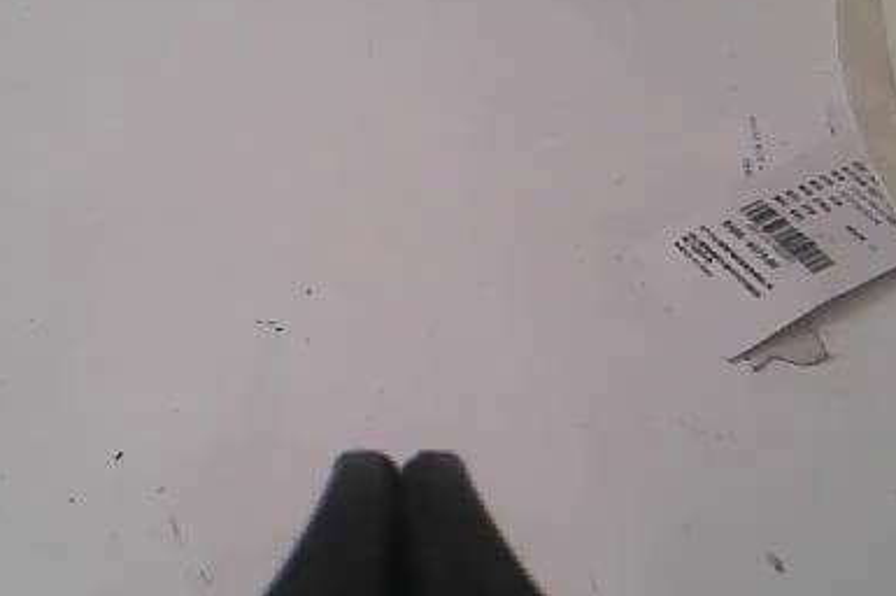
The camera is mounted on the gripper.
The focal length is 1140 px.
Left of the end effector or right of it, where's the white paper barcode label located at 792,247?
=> right
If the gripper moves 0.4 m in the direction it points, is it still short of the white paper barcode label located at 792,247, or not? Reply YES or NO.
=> NO
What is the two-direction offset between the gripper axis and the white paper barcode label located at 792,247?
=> right: 0.116 m; down: 0.048 m
